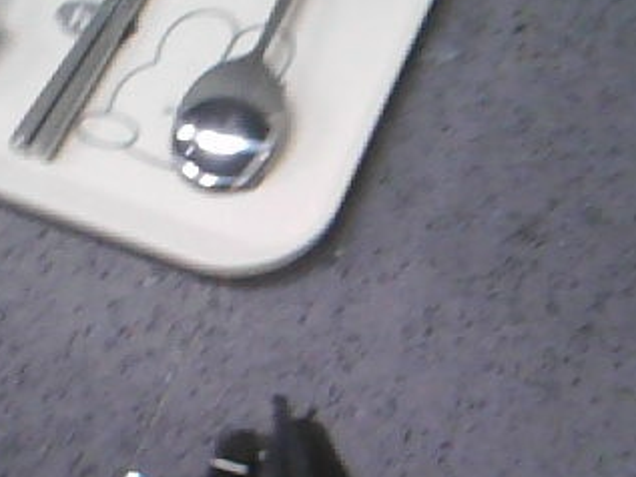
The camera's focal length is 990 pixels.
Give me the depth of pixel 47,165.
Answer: 32.3 cm
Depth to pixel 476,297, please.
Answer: 30.6 cm
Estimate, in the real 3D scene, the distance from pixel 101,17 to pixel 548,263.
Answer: 17.9 cm
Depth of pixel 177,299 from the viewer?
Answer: 30.2 cm
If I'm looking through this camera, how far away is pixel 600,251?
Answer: 31.8 cm
